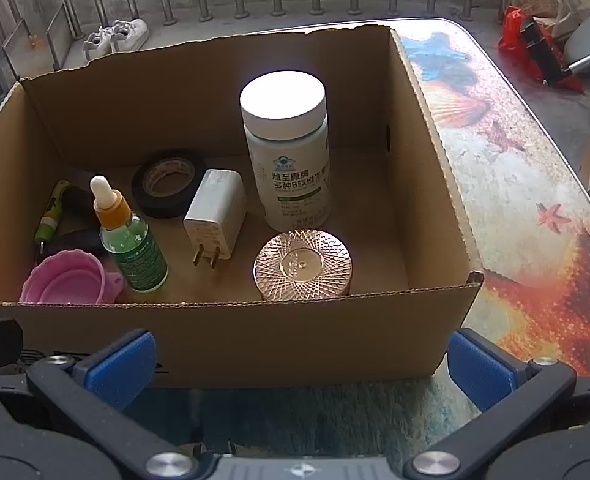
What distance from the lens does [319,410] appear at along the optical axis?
0.805 ft

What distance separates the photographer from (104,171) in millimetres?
369

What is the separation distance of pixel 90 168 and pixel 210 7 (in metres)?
1.448

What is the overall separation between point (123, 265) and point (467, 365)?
22.4 centimetres

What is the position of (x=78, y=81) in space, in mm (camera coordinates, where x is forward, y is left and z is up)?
(308, 167, 120)

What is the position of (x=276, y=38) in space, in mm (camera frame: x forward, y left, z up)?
(292, 13, 137)

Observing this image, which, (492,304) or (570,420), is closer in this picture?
(570,420)

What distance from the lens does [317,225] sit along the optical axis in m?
0.315

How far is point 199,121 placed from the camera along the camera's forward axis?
0.341m

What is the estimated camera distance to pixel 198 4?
1.550m

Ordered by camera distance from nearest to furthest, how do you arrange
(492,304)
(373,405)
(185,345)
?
(185,345), (373,405), (492,304)

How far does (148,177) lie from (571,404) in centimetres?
33.4

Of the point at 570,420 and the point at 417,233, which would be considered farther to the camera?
the point at 417,233

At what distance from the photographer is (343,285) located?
243 mm

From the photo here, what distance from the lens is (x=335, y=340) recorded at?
0.202 m

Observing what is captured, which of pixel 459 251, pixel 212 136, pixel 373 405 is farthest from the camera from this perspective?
pixel 212 136

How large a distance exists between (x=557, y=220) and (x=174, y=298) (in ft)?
0.942

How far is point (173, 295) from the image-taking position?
297 mm

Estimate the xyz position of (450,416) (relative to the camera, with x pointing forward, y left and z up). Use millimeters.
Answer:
(235, -88, -100)

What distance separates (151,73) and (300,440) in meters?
0.266

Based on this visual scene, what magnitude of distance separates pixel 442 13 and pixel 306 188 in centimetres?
152.9

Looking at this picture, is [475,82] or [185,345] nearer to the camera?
[185,345]

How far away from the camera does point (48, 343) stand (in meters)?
0.203
